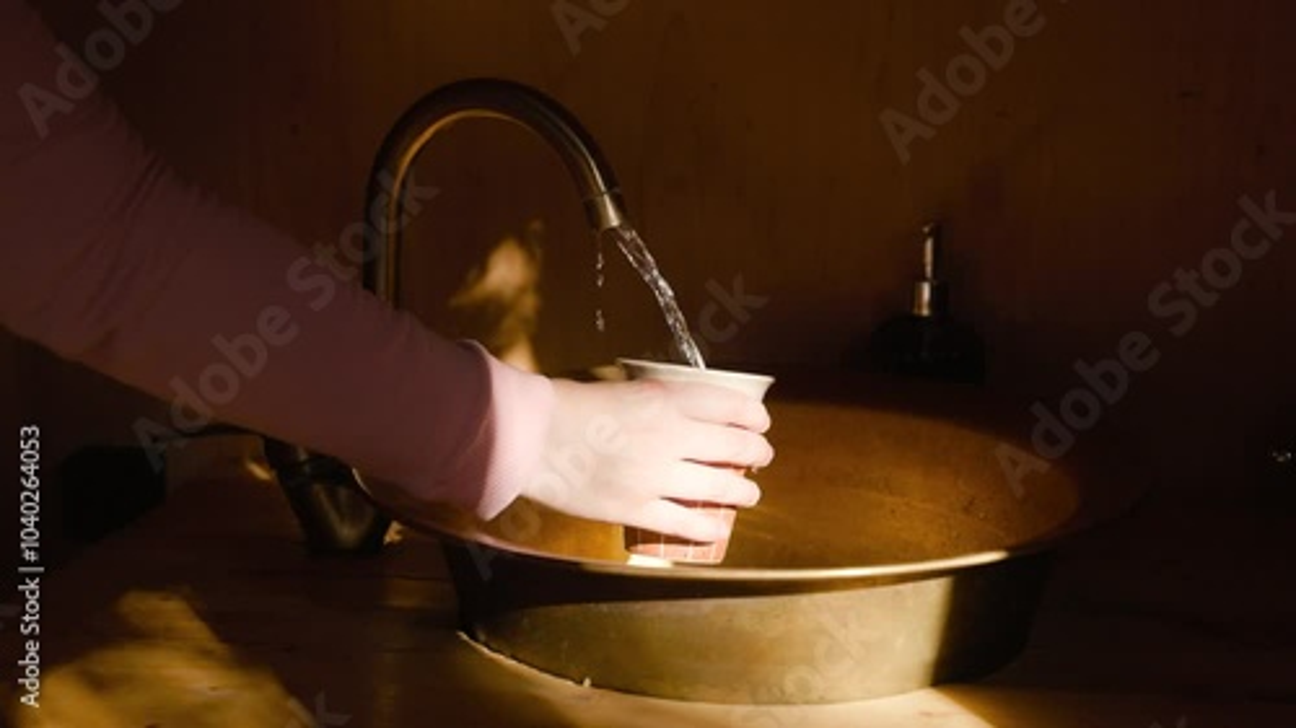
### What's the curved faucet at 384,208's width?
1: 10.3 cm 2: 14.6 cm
2: 14.6 cm

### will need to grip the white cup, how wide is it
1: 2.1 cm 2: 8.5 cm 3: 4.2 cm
2: 8.5 cm

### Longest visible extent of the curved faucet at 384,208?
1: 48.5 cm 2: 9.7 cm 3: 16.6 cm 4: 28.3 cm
4: 28.3 cm

